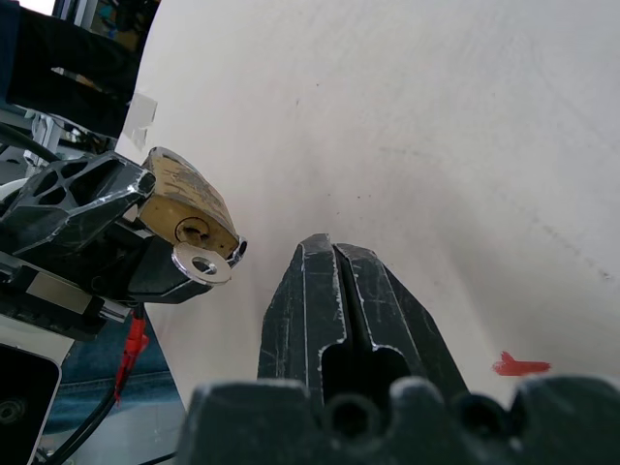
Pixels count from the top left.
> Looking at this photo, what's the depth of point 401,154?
16.8 cm.
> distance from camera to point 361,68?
19.8 cm.
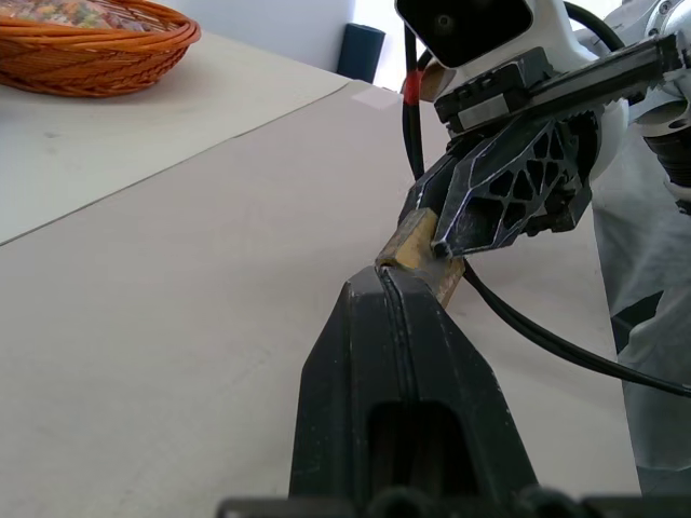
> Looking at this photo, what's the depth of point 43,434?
17.1 cm.
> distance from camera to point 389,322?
6.9 cm.
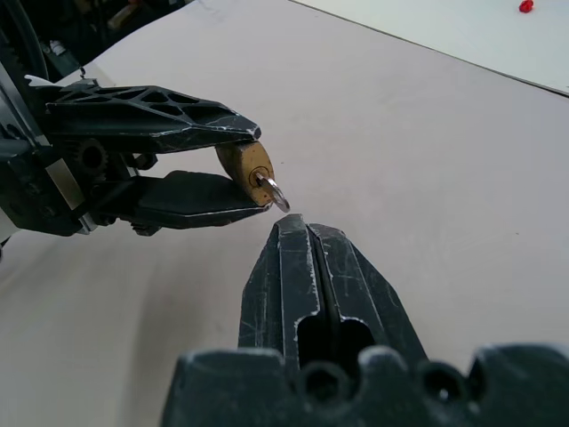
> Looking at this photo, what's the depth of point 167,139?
11.2 cm.
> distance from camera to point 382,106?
26.4 cm.
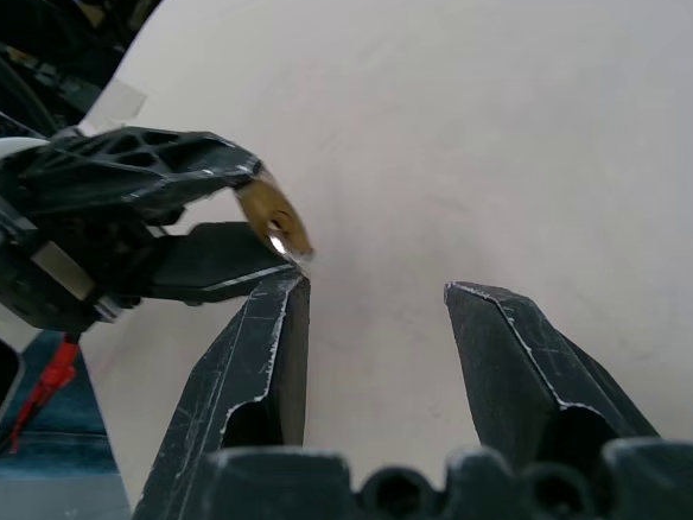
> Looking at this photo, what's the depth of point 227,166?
11.0 cm.
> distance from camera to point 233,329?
7.4 cm.
